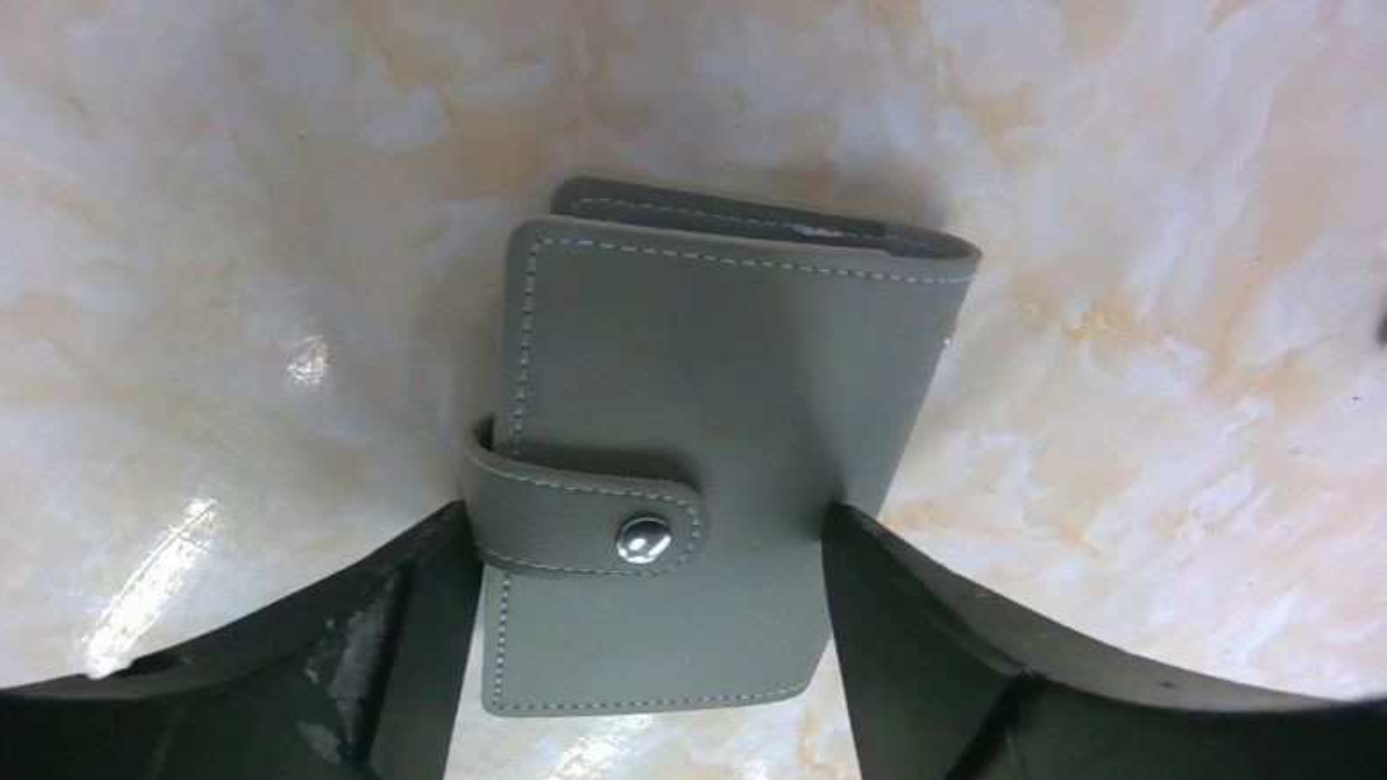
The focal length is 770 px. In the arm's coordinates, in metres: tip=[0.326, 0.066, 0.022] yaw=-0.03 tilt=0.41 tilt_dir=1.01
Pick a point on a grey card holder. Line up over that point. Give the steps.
Grey card holder: at (731, 327)
Going straight down, the gripper lands at: (647, 525)
Gap right in the image ≈ 0.011 m
Gap up in the image ≈ 0.044 m
Image right, in the arm's axes = (cos(yaw), sin(yaw)) = (cos(-0.03), sin(-0.03)) = (1.000, -0.030)
Image up, in the arm's axes = (-sin(yaw), cos(yaw)) = (0.030, 1.000)
Move = gap right * image right + gap up * image up = 0.011 * (1.000, -0.030) + 0.044 * (0.030, 1.000) = (0.012, 0.044) m
New position = tip + move = (0.326, 0.066) + (0.012, 0.044) = (0.338, 0.110) m
Distance to move = sqrt(0.012^2 + 0.044^2) = 0.046 m
Lined up before moving (within 0.02 m)? 0.046 >= 0.02, so no
